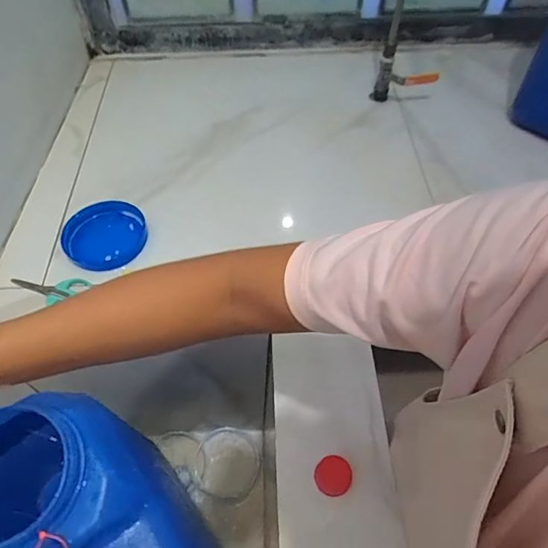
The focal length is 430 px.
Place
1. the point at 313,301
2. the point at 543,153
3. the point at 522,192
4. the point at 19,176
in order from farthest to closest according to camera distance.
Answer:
the point at 543,153 > the point at 19,176 > the point at 313,301 > the point at 522,192

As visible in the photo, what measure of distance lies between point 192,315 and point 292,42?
87.4cm

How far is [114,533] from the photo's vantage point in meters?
0.392

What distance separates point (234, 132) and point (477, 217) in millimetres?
745

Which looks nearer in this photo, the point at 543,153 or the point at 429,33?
the point at 543,153

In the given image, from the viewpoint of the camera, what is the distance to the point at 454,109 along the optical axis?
0.988 m

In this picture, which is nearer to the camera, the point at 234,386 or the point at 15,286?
the point at 15,286

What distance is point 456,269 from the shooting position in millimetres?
238

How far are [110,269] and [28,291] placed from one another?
0.114m

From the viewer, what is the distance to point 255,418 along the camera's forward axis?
89.9 cm

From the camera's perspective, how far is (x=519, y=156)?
0.897m

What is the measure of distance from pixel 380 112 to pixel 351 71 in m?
0.228

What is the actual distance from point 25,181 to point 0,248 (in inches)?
5.27

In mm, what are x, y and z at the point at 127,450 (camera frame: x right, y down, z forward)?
(-155, 186, 458)

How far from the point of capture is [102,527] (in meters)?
0.383

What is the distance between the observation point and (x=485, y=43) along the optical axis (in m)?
1.138

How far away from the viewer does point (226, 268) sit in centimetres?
34.0

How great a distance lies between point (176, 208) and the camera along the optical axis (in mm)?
790

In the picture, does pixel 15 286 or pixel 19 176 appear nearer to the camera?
pixel 15 286

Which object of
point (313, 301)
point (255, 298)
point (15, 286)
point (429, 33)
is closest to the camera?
point (313, 301)

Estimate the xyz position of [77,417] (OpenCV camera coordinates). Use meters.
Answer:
(-0.195, 0.143, 0.432)

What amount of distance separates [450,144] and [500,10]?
468mm

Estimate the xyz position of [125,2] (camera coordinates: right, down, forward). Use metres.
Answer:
(-0.299, -0.547, 0.874)
